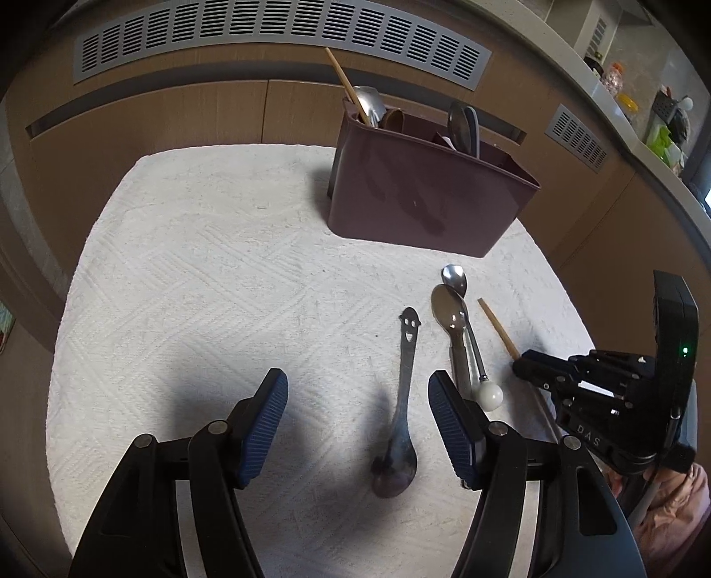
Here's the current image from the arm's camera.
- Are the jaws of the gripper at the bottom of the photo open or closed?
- Open
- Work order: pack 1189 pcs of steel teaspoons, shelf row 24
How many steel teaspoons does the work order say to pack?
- 1189 pcs
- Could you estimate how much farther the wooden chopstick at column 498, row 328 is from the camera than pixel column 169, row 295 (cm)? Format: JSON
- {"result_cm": 6.0}
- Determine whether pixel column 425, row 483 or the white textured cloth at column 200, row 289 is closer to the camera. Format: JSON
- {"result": "pixel column 425, row 483"}
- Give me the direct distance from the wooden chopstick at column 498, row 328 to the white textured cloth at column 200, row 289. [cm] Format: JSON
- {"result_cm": 24.3}
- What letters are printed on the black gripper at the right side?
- DAS
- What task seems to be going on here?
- Someone seems to be using grippers to sort spoons and chopsticks into or out of a container.
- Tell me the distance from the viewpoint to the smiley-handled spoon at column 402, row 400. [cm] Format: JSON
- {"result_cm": 16.4}
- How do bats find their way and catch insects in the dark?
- Many bats use echolocation, making high-pitched calls and listening for the echoes.
